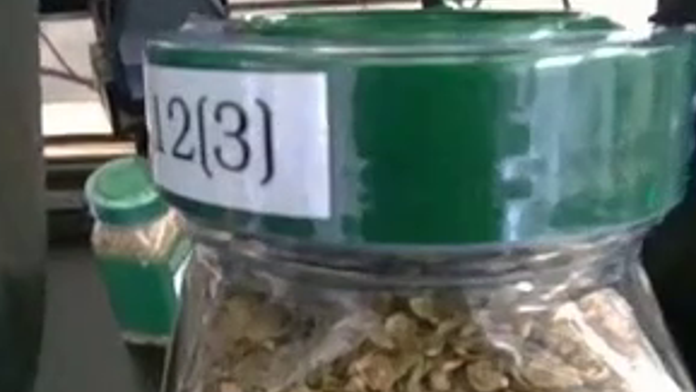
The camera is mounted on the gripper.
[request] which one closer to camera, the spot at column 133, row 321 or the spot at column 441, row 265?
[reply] the spot at column 441, row 265
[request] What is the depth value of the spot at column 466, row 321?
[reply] approx. 0.065 meters
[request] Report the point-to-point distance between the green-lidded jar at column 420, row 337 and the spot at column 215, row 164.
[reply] approx. 0.022 meters
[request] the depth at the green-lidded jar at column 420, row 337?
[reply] approx. 0.065 meters
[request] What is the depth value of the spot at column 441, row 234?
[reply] approx. 0.061 meters
